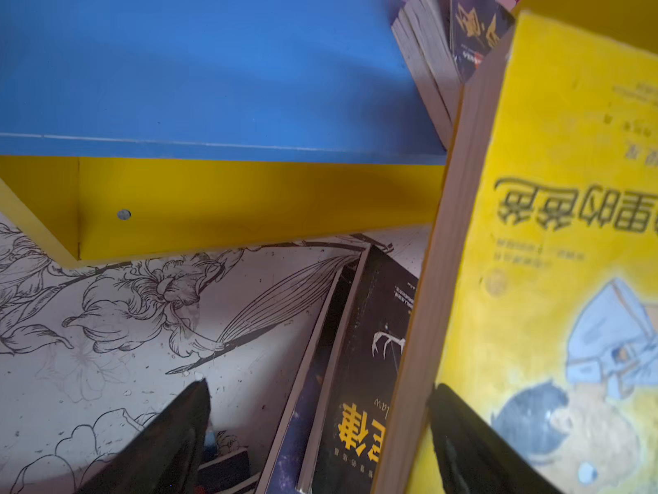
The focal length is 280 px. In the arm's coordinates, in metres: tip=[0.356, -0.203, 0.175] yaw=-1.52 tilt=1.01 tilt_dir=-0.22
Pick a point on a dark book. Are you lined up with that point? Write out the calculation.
Dark book: pixel (483, 21)
Where the gripper would land if lowered vertically: (237, 401)
Error right in the picture ~ 0.140 m
Error up in the picture ~ 0.262 m
Picture right, in the arm's axes = (cos(yaw), sin(yaw)) = (cos(-1.52), sin(-1.52)) = (0.051, -0.999)
Picture up, in the arm's axes = (-sin(yaw), cos(yaw)) = (0.999, 0.051)
Move = error right * picture right + error up * picture up = 0.140 * (0.051, -0.999) + 0.262 * (0.999, 0.051) = (0.269, -0.126) m
Goal = tip + move = (0.356, -0.203) + (0.269, -0.126) = (0.625, -0.329) m
Length of the move = sqrt(0.269**2 + (-0.126)**2) = 0.297 m
Lined up (within 0.02 m)? 0.297 >= 0.02, so no
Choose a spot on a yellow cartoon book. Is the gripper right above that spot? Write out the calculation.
Yellow cartoon book: pixel (570, 321)
Where the gripper would land if lowered vertically: (237, 401)
Error right in the picture ~ 0.083 m
Error up in the picture ~ 0.023 m
Picture right, in the arm's axes = (cos(yaw), sin(yaw)) = (cos(-1.52), sin(-1.52)) = (0.051, -0.999)
Picture up, in the arm's axes = (-sin(yaw), cos(yaw)) = (0.999, 0.051)
Move = error right * picture right + error up * picture up = 0.083 * (0.051, -0.999) + 0.023 * (0.999, 0.051) = (0.027, -0.082) m
Goal = tip + move = (0.356, -0.203) + (0.027, -0.082) = (0.383, -0.285) m
Length of the move = sqrt(0.027**2 + (-0.082)**2) = 0.086 m
Lined up (within 0.02 m)? 0.086 >= 0.02, so no
